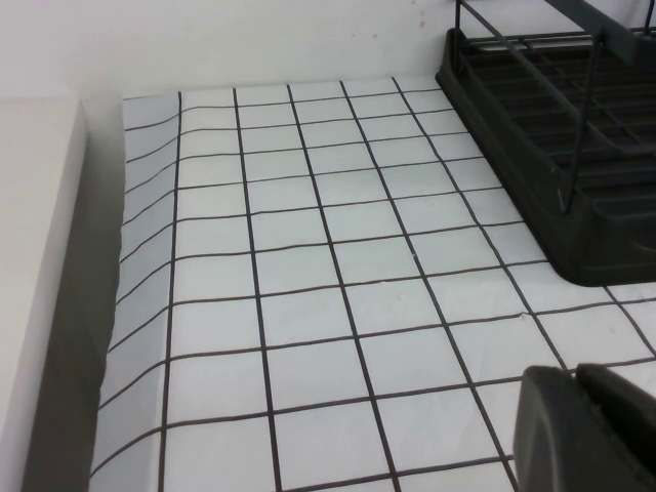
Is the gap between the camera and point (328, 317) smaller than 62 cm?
yes
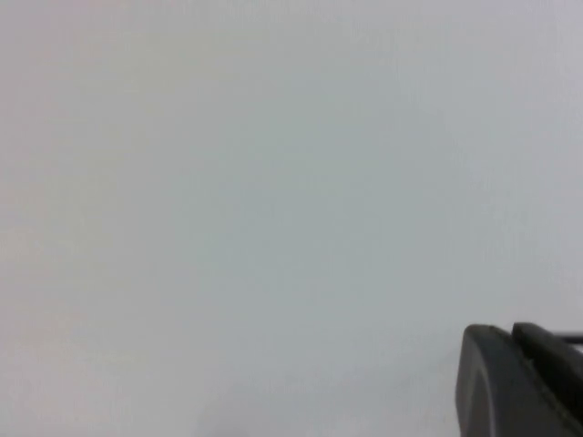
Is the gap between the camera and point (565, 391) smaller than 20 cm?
yes
